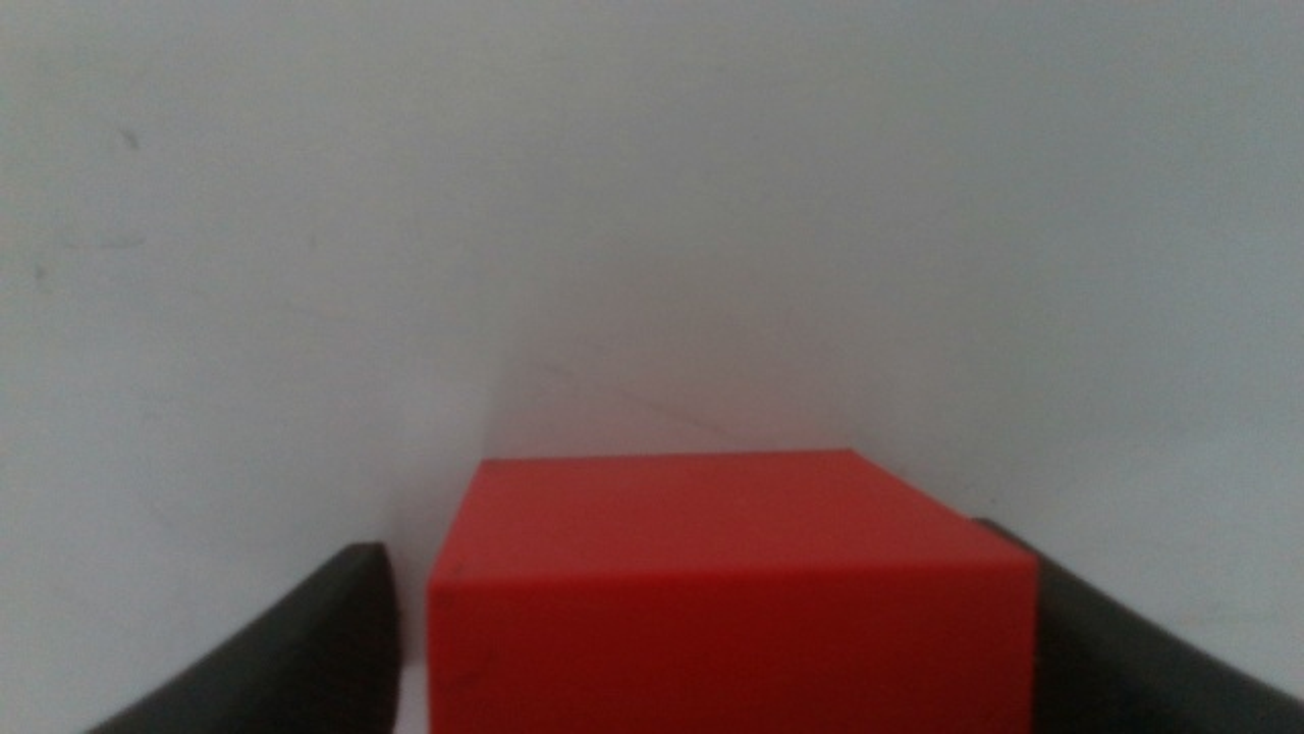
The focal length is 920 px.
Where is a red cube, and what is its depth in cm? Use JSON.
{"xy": [728, 592], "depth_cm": 8.3}
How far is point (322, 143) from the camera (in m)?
0.119
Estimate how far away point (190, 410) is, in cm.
12.0
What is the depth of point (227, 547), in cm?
12.2
